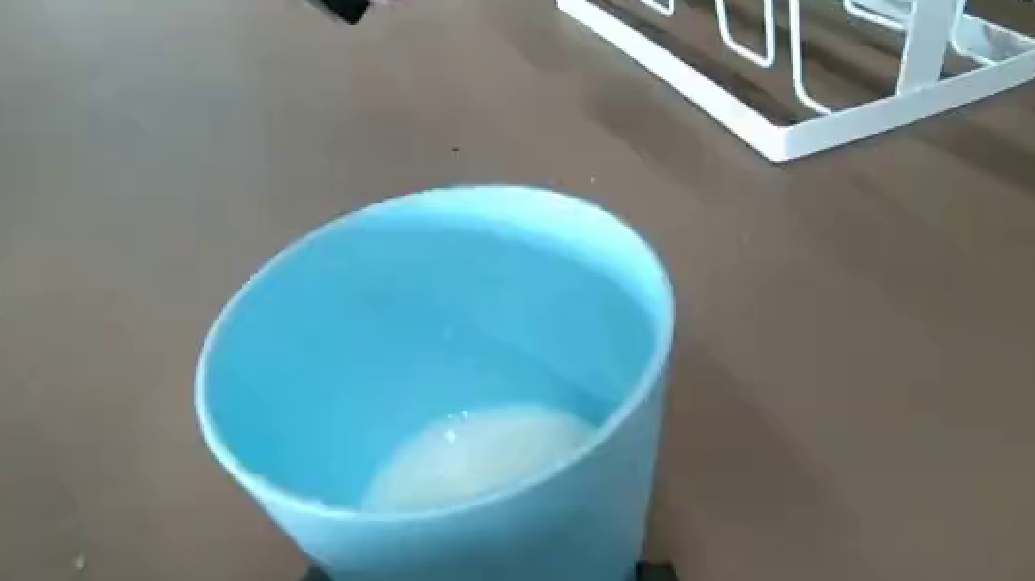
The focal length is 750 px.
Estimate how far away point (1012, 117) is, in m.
0.295
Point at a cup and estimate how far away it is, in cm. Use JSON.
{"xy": [439, 434], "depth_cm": 17.3}
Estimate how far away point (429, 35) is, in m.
0.448
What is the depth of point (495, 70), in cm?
39.6
